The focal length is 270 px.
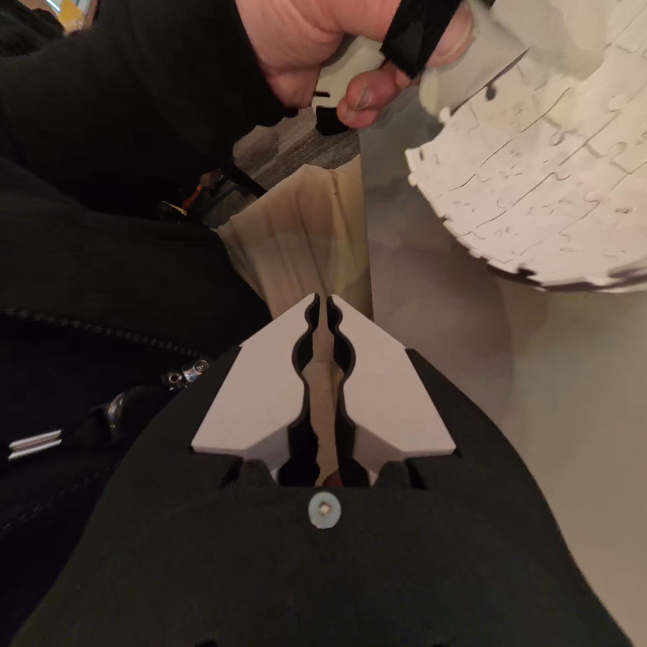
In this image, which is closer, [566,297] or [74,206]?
[566,297]

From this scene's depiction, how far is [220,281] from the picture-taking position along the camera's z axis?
0.785 feet

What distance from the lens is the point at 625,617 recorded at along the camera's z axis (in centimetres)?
10.2

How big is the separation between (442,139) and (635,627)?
21.4 centimetres

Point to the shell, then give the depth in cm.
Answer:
[525, 210], 12.9 cm

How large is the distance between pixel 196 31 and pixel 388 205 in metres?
0.160

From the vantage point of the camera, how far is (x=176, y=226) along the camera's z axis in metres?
0.236

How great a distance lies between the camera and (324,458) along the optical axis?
0.227 metres

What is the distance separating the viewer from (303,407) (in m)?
0.073

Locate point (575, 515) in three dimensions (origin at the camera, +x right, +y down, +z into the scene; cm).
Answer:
(10.7, 8.1, 11.5)

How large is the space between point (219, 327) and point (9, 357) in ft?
0.363

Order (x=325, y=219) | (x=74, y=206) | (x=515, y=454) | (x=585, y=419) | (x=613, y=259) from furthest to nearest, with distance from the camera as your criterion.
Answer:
(x=325, y=219) > (x=74, y=206) > (x=585, y=419) > (x=613, y=259) > (x=515, y=454)

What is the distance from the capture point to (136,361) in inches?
5.75

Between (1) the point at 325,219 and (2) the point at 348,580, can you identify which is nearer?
(2) the point at 348,580

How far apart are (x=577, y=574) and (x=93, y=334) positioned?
0.187 m

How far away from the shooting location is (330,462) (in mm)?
226

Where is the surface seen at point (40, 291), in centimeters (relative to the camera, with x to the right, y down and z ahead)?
(-12.9, -1.4, 12.3)

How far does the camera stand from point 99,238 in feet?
0.567
